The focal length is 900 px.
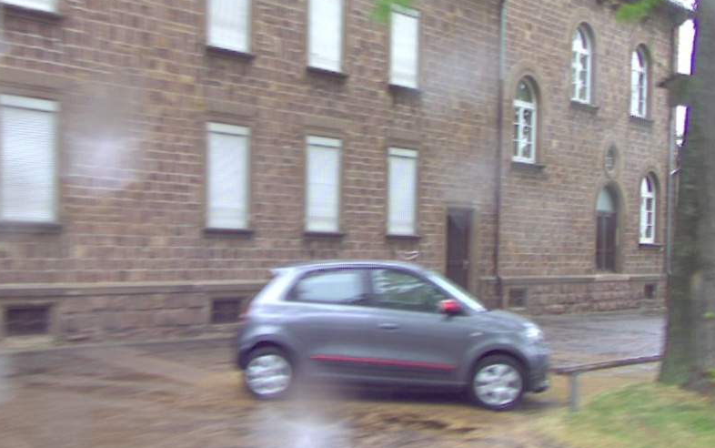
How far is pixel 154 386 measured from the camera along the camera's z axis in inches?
408

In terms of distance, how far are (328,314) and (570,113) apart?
60.7ft

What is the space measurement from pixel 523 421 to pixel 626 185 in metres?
21.6

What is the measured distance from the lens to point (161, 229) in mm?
15777

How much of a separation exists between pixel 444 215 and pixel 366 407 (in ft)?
42.5

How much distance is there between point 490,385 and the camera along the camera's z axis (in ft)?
32.7

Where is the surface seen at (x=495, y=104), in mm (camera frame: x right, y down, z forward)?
(3379, -2889, 24068)

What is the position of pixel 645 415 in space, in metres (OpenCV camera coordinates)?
(2.61, 1.71, 8.84)

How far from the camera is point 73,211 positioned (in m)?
14.4

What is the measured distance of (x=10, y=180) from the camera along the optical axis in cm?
1348

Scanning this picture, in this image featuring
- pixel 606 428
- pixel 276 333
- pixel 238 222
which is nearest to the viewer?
pixel 606 428

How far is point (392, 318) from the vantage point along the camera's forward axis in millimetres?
10002

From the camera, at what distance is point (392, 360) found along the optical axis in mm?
9945

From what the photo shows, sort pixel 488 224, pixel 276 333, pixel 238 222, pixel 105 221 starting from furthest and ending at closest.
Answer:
1. pixel 488 224
2. pixel 238 222
3. pixel 105 221
4. pixel 276 333

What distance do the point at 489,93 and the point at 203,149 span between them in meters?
9.70

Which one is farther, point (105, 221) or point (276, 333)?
point (105, 221)

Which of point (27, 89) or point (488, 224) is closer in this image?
point (27, 89)

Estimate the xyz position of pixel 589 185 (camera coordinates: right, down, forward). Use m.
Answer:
(6.53, -1.03, 27.83)

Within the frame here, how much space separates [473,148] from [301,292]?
1375 centimetres

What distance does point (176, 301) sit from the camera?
52.2 feet

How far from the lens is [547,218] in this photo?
2602 cm

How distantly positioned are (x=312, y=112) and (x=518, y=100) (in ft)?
27.0
